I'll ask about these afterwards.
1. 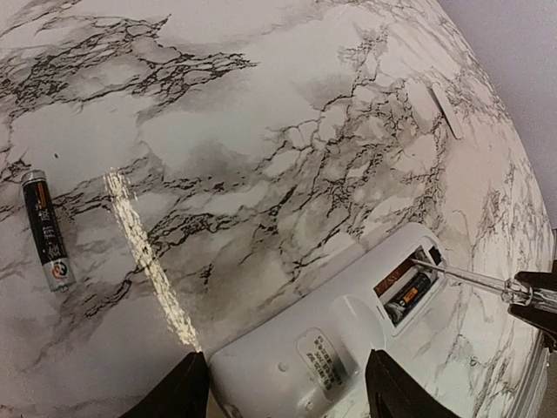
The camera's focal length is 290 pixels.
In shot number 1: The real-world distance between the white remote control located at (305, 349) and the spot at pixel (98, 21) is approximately 18 cm.
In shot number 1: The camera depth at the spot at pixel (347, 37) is 20 cm.
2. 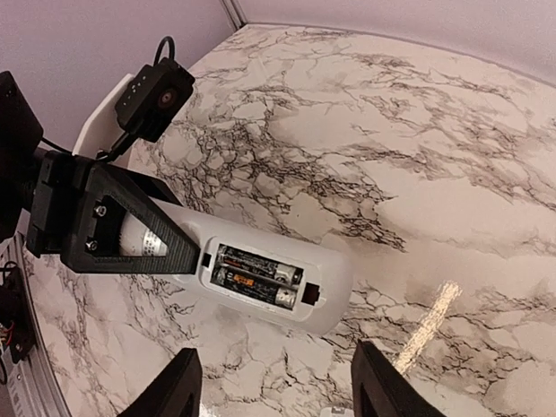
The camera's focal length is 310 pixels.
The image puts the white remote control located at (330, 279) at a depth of 14 cm.
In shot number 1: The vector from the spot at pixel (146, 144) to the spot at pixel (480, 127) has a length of 37 cm.
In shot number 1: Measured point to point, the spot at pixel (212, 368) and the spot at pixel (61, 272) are 6 cm apart.
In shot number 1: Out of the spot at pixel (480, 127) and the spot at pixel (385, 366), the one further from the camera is the spot at pixel (480, 127).
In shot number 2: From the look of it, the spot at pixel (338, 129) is 36 cm from the camera.
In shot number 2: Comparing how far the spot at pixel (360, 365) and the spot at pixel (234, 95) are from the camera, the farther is the spot at pixel (234, 95).
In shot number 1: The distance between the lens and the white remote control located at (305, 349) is 10 cm.
